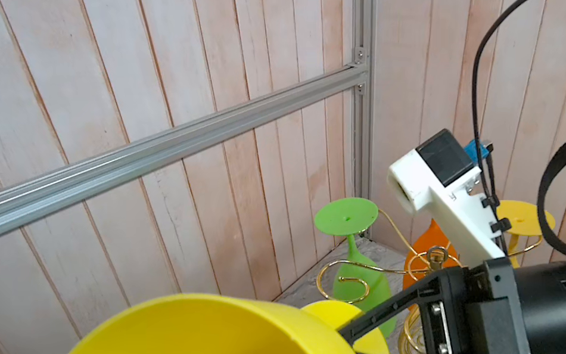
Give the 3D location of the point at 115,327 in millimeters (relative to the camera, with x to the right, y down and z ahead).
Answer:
(-41, 36, 108)

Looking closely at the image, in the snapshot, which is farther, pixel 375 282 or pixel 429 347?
pixel 375 282

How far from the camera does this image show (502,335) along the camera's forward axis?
6.70 inches

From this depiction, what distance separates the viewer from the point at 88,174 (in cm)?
51.3

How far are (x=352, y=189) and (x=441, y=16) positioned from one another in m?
0.416

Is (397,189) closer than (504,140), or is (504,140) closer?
(397,189)

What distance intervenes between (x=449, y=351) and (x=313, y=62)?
25.79 inches

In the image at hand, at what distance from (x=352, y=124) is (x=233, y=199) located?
34.1 cm

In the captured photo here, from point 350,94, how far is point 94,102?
0.511m

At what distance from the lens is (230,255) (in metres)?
0.754

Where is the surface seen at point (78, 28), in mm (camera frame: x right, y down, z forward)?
(-219, -151, 527)

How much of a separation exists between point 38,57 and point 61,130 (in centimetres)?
7.4

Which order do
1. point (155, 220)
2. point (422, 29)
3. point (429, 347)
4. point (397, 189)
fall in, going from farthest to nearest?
point (422, 29), point (155, 220), point (397, 189), point (429, 347)

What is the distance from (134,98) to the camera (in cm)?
58.5

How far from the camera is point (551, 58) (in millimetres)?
616

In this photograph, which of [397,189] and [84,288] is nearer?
[397,189]

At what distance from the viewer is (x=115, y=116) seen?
0.574 metres

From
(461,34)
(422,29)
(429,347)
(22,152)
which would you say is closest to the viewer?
(429,347)

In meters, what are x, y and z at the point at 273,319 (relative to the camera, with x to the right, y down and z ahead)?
(-0.002, 0.030, 0.090)

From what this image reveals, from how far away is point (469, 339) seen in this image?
19.4cm

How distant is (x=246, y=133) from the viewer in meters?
0.725

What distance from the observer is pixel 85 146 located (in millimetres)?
555

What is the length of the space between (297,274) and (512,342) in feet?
2.448
